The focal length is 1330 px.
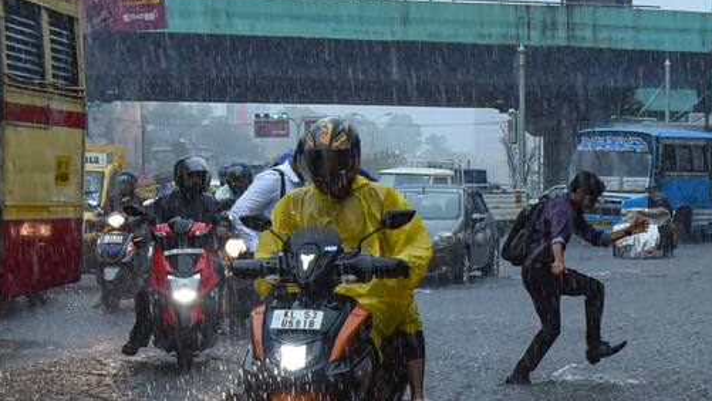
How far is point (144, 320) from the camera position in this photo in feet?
32.1

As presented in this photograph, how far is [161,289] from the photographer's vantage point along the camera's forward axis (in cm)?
939

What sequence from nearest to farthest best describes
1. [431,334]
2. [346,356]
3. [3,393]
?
[346,356] < [3,393] < [431,334]

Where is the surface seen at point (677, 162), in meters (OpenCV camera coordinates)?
(8.68, -1.02, 35.76)

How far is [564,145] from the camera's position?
55.6 meters

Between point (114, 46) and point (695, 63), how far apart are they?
23.1 meters

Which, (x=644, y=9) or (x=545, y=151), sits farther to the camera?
(x=545, y=151)

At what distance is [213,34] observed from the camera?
137ft

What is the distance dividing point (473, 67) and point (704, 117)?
11.4 m

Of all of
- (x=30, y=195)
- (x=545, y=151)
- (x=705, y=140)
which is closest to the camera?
(x=30, y=195)

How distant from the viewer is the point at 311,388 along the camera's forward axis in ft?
16.2

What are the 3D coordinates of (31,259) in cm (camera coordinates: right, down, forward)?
(-261, 48, 1074)

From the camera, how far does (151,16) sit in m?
39.2

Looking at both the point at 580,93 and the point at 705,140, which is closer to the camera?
the point at 705,140

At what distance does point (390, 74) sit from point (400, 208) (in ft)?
133

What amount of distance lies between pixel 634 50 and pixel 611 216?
617 inches

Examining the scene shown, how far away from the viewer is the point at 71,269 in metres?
11.5

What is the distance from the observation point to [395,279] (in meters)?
5.75

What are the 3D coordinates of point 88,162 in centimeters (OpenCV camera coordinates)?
(-634, -89, 3157)

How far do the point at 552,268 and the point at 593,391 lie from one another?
90cm

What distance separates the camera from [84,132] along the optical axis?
12023mm

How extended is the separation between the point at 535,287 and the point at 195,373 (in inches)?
101

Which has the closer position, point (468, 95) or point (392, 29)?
point (392, 29)
